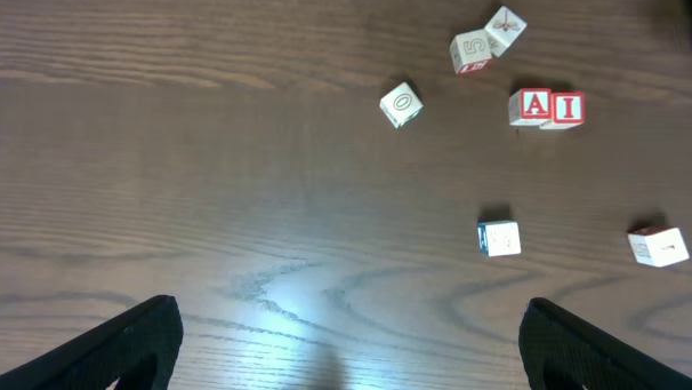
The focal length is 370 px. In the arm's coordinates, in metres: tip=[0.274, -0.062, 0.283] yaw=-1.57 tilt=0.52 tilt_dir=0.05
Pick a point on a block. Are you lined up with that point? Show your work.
Block: pixel (658, 243)
Where the gripper would land: (354, 234)
Error right in the picture: about 0.286 m
Error up in the picture: about -0.003 m
Picture right, in the arm's axes = (cos(yaw), sin(yaw)) = (cos(-1.57), sin(-1.57)) = (0.001, -1.000)
Picture up, in the arm's axes = (-sin(yaw), cos(yaw)) = (1.000, 0.001)
Move = error right * picture right + error up * picture up = 0.286 * (0.001, -1.000) + (-0.003) * (1.000, 0.001) = (-0.003, -0.286) m
New position = tip + move = (0.274, -0.062) + (-0.003, -0.286) = (0.271, -0.348) m
Distance to move = sqrt((-0.003)^2 + (-0.286)^2) = 0.286 m
Lined up (within 0.02 m)? 0.286 >= 0.02, so no
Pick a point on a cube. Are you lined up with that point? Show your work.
Cube: pixel (498, 233)
Where the gripper would land: (354, 234)
Error right in the picture: about 0.137 m
Error up in the picture: about 0.004 m
Picture right, in the arm's axes = (cos(yaw), sin(yaw)) = (cos(-1.57), sin(-1.57)) = (0.001, -1.000)
Picture up, in the arm's axes = (-sin(yaw), cos(yaw)) = (1.000, 0.001)
Move = error right * picture right + error up * picture up = 0.137 * (0.001, -1.000) + 0.004 * (1.000, 0.001) = (0.004, -0.137) m
New position = tip + move = (0.274, -0.062) + (0.004, -0.137) = (0.278, -0.199) m
Distance to move = sqrt(0.004^2 + (-0.137)^2) = 0.137 m
Lined up (within 0.02 m)? 0.137 >= 0.02, so no
